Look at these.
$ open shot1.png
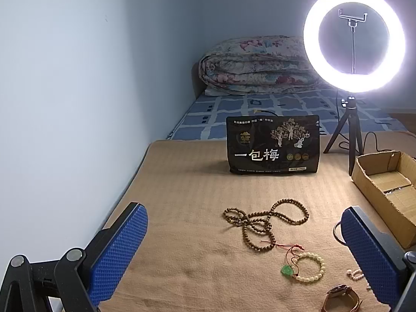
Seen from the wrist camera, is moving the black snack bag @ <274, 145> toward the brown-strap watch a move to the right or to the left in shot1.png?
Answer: right
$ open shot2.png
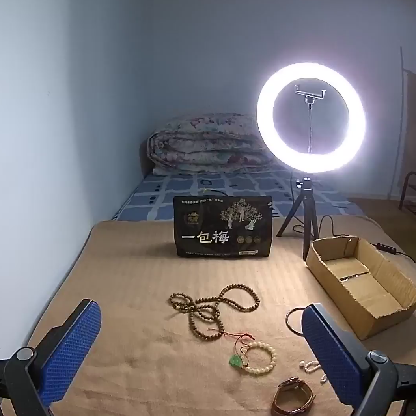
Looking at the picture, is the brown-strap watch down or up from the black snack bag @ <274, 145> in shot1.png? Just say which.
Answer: down
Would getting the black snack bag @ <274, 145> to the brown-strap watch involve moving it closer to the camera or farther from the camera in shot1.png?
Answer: closer
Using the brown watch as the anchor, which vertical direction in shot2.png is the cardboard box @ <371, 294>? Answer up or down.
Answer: up
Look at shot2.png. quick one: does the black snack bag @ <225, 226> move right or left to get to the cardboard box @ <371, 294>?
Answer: right
